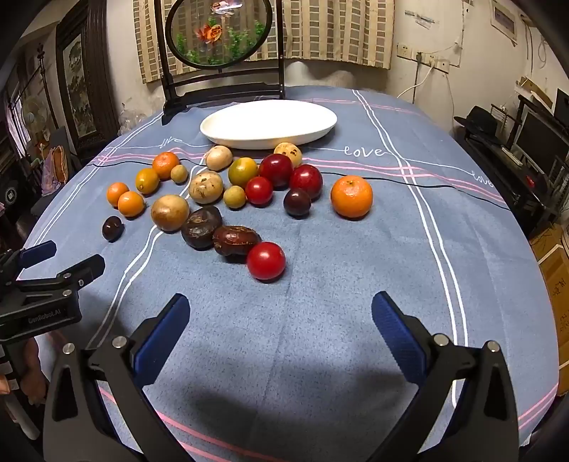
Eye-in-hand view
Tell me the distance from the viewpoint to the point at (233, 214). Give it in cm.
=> 24.0 cm
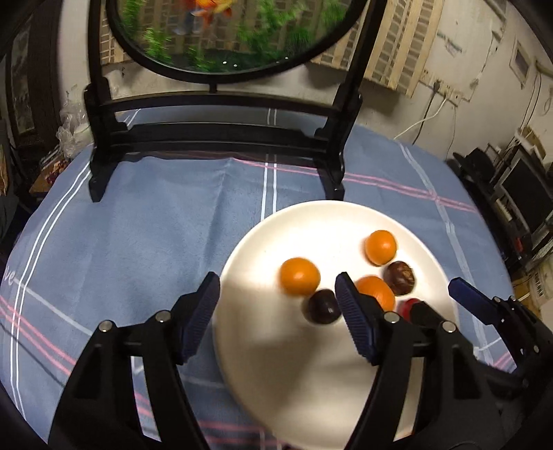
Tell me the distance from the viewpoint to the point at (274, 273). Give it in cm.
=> 19.2 cm
